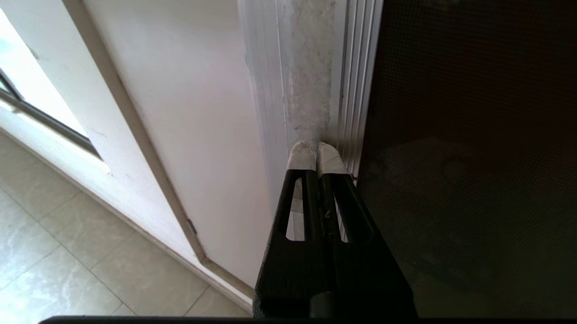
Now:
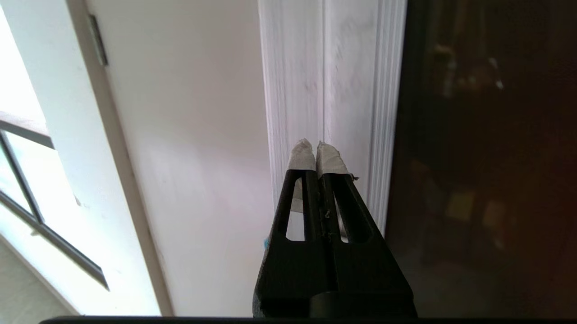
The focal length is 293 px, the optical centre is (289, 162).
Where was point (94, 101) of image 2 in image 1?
out of view
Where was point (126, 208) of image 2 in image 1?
[86, 49]
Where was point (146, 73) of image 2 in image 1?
out of view
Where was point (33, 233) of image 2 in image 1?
[15, 111]
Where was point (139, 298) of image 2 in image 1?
[129, 160]
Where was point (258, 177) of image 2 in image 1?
out of view
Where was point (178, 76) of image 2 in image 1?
out of view
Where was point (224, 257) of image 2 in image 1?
[203, 94]
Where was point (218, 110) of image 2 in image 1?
out of view
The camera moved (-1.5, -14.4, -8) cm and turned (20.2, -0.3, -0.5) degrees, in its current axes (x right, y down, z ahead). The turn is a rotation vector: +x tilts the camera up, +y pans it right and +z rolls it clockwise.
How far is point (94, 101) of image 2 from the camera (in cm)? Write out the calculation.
Match in image 1: out of view, so can't triangulate
Estimated depth ≈ 70.0 cm
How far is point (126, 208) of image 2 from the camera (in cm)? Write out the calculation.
Match in image 1: (86, 49)
Lens distortion: small
Corrected for the turn = (86, 49) rotated by (-20.2, 0.3, 0.5) degrees = (102, 156)
Disparity in y = 156 - 208 = -52 px
Pixels from centre = 156 - 162 = -6 px
Depth = (focal length × move down - pixels from centre × move ahead) / disparity = (293 × (-14.4) - (-6) × (-8)) / (-52) = (-4219.2 - 48) / (-52) = -4267.2 / (-52) = 82.1 cm
